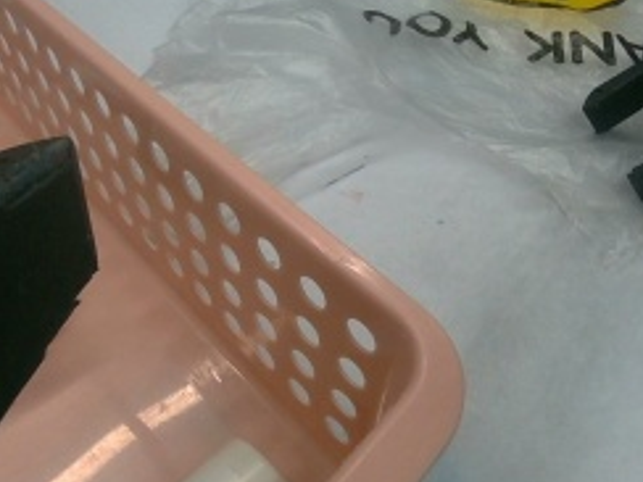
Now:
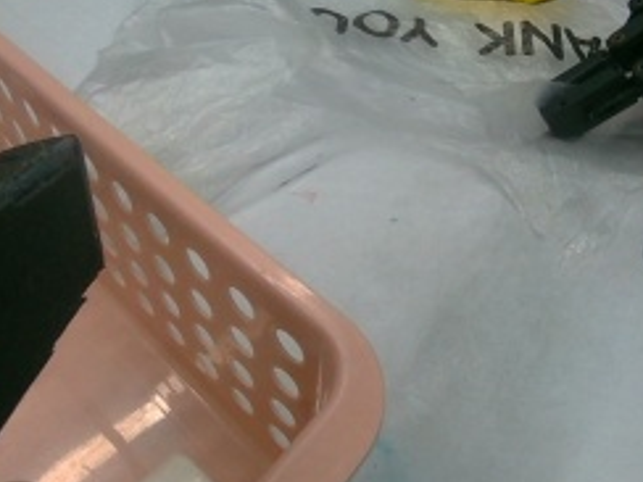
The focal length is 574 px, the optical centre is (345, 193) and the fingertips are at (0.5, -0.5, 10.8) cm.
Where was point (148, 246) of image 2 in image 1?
[215, 235]
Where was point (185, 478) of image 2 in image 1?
[247, 461]
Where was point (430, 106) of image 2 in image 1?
[479, 110]
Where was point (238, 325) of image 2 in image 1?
[305, 314]
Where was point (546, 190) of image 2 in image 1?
[593, 197]
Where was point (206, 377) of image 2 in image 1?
[262, 367]
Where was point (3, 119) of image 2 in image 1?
[71, 110]
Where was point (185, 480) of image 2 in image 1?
[248, 463]
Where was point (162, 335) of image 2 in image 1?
[216, 325]
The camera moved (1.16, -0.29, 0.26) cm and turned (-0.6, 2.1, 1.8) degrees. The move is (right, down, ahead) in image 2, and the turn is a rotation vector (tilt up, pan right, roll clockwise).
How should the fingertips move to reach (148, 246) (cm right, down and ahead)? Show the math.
Same point in image 1: (215, 235)
Lens distortion: small
With the camera's turn undone = (215, 235) rotated by (0.6, -2.1, -1.8) degrees = (194, 234)
Disparity in x = 194 − 148 = 46 px
Pixels from centre = 194 − 345 = -151 px
Depth = (focal length × move right − pixels from centre × move ahead) / disparity = (574 × 1.16 − (-151) × 0.26) / 46 = (665.84 − (-39.26)) / 46 = 705.1 / 46 = 15.3 cm
Right of the camera = (x − centre x) × depth / focal length = (148 − 345) × 15.3 / 574 = -5.3 cm
Down from the camera = (y − centre y) × depth / focal length = (246 − 193) × 15.3 / 574 = 1.4 cm
From the fingertips = (right, down, depth) − fingertips = (-5.3, 1.4, 15.3) − (0.5, -0.5, 10.8) = (-5.8, 1.9, 4.5) cm
Would closing now pinch that exact spot? no
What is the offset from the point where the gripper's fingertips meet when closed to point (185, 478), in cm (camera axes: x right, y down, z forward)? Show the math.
Same point in image 1: (247, 461)
Lens distortion: small
With the camera's turn undone = (247, 461) rotated by (0.6, -2.1, -1.8) degrees = (234, 459)
Disparity in x = 234 − 185 = 49 px
Pixels from centre = 234 − 345 = -111 px
Depth = (focal length × move right − pixels from centre × move ahead) / disparity = (574 × 1.16 − (-111) × 0.26) / 49 = (665.84 − (-28.86)) / 49 = 694.7 / 49 = 14.2 cm
Right of the camera = (x − centre x) × depth / focal length = (185 − 345) × 14.2 / 574 = -4.0 cm
Down from the camera = (y − centre y) × depth / focal length = (478 − 193) × 14.2 / 574 = 7.1 cm
From the fingertips = (right, down, depth) − fingertips = (-4.0, 7.1, 14.2) − (0.5, -0.5, 10.8) = (-4.5, 7.6, 3.4) cm
Would closing now pinch that exact spot? no
